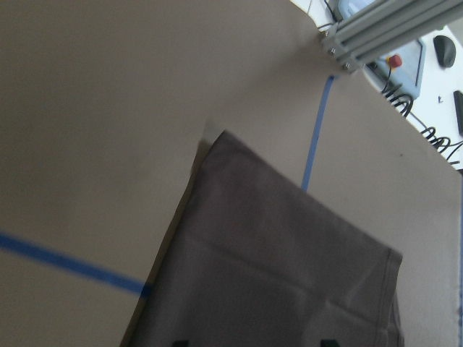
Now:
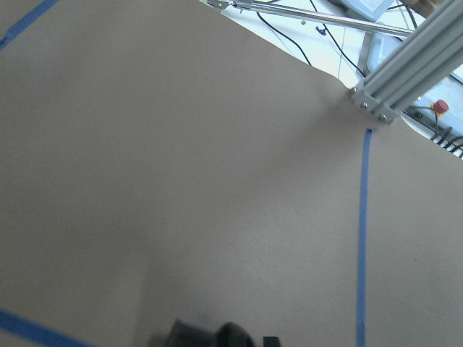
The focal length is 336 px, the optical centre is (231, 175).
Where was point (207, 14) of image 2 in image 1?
out of view
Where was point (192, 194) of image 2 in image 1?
[197, 42]
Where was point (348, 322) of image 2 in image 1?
[312, 180]
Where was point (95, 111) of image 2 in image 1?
out of view
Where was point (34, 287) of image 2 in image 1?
[52, 92]
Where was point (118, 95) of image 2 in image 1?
out of view
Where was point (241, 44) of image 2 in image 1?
out of view
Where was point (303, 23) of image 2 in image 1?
out of view
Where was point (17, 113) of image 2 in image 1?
out of view
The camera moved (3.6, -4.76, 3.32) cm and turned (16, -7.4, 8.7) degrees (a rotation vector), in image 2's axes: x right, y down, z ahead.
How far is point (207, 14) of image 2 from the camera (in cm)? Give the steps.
In image 1: out of view, so can't triangulate
Depth by eye: about 44.2 cm
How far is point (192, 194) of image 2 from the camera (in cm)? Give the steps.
In image 1: (197, 42)
Lens distortion: small
Corrected for the turn = (197, 42) rotated by (-16, 7.4, -8.7) degrees = (230, 145)
Parallax in y = 145 - 194 = -49 px
Pixels from centre = 145 - 175 = -30 px
Depth = (focal length * move down - pixels from centre * move ahead) / parallax = (336 * (-4.76) - (-30) * 3.32) / (-49) = (-1599.36 - (-99.6)) / (-49) = -1499.76 / (-49) = 30.6 cm
